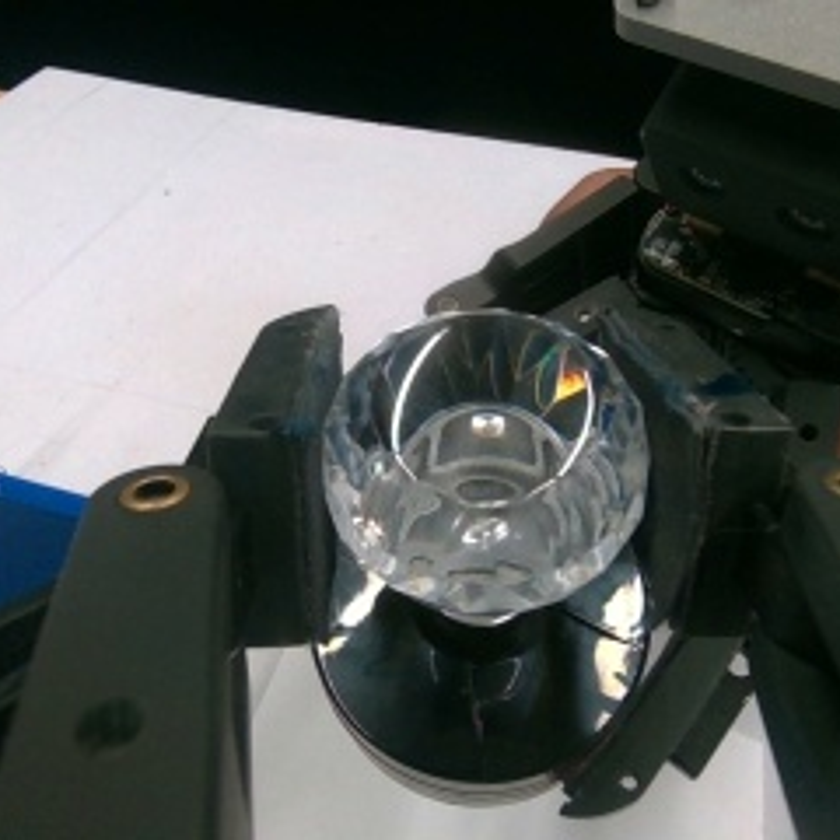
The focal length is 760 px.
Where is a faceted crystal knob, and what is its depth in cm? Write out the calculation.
Position in the image: (484, 435)
Opposite edges: (484, 313), (484, 621)
Span in pixels = 621 − 313 = 308 px
Actual span ≈ 4.1 cm
Distance = focal length × actual span / span in pixels = 760 × 4.1 / 308 = 10.1 cm
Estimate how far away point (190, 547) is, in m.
0.070
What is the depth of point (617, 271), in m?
0.175
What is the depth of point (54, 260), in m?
0.381
